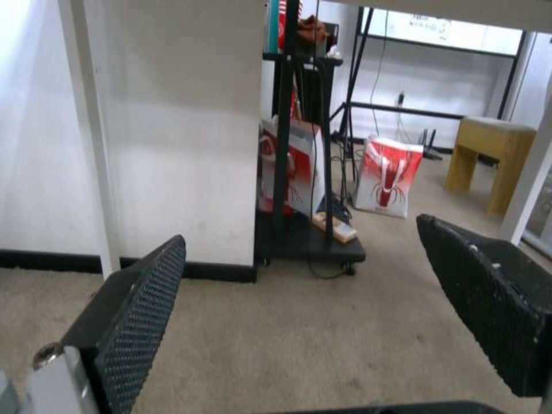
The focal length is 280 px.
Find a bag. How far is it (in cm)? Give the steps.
Position in the image: (391, 161)
Opposite edges: (359, 170), (412, 181)
Apparent size = sqrt((412 - 359)^2 + (181 - 170)^2) = 54 px
True size: about 27.1 cm
Depth = focal length * true size / apparent size = 280 * 27.1 / 54 = 140.5 cm
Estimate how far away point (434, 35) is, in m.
2.449
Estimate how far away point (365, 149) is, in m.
1.482
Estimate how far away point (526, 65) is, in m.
2.648
